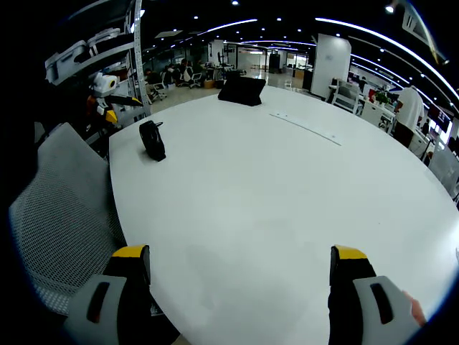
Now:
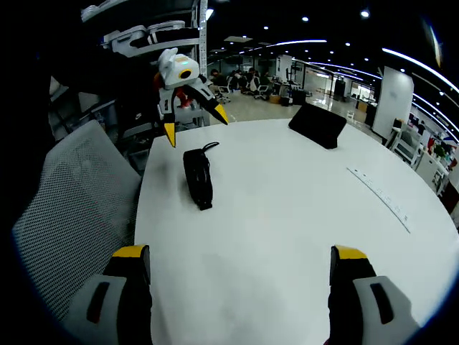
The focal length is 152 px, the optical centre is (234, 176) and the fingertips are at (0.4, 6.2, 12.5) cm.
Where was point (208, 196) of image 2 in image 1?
[161, 151]
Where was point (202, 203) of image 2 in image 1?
[158, 157]
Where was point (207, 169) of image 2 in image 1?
[158, 131]
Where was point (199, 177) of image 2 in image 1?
[152, 136]
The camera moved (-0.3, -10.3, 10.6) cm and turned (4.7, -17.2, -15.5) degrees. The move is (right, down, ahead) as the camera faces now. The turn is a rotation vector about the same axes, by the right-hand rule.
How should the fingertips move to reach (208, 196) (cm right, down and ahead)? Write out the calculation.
In image 1: (161, 151)
Lens distortion: too large to triangulate
Depth by eye ≈ 28.0 cm
Right of the camera ≈ -5.0 cm
Down from the camera ≈ 3.7 cm
From the fingertips = (right, down, depth) - fingertips = (-5.0, 3.7, 28.0) - (0.4, 6.2, 12.5) = (-5.4, -2.5, 15.5) cm
Between the fingers? no
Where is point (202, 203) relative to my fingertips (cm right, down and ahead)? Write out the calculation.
In image 1: (158, 157)
Lens distortion: too large to triangulate
Depth by eye ≈ 28.0 cm
Right of the camera ≈ -6.1 cm
Down from the camera ≈ 5.0 cm
From the fingertips = (right, down, depth) - fingertips = (-6.1, 5.0, 28.0) - (0.4, 6.2, 12.5) = (-6.5, -1.2, 15.5) cm
Between the fingers? no
